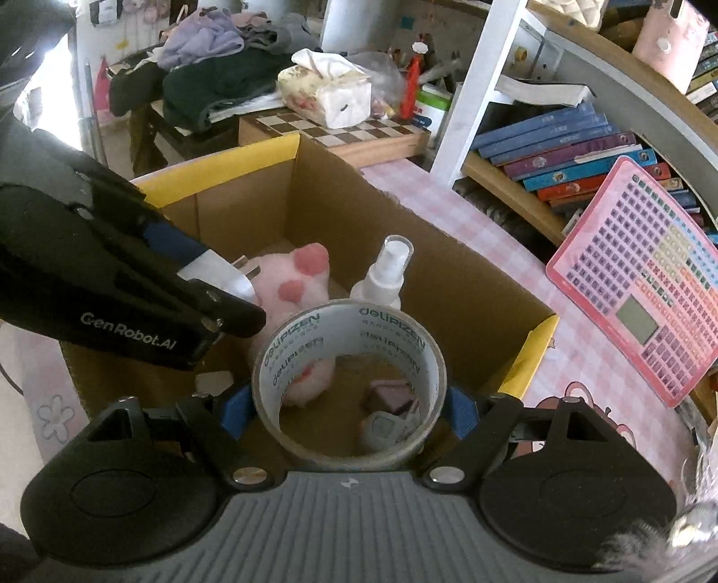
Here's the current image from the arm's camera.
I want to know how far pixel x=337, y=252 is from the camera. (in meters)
0.283 m
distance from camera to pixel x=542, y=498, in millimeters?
44 mm
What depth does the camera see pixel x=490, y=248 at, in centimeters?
41.2 cm
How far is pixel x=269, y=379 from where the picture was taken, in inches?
4.9 in
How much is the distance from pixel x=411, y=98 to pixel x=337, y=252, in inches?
15.0 in
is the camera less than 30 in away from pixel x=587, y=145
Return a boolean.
True
